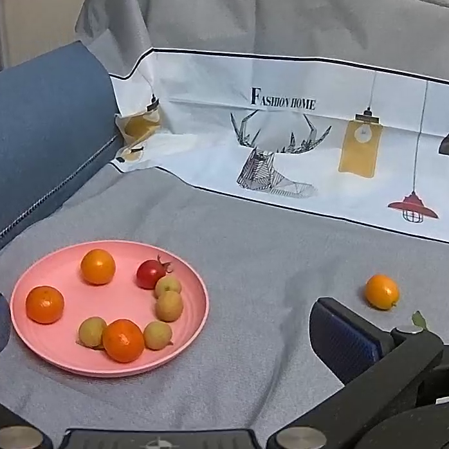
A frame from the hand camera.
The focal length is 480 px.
Input: narrower than 9 centimetres, the orange fruit at pixel (x=120, y=340)?
Output: Yes
Input: Can you tell how far the orange fruit at pixel (x=120, y=340) is from the camera? Don't use digits.
Output: Forty-two centimetres
Input: Find the distance between the pink plate and the camera. Don't use digits.
Output: Fifty-one centimetres
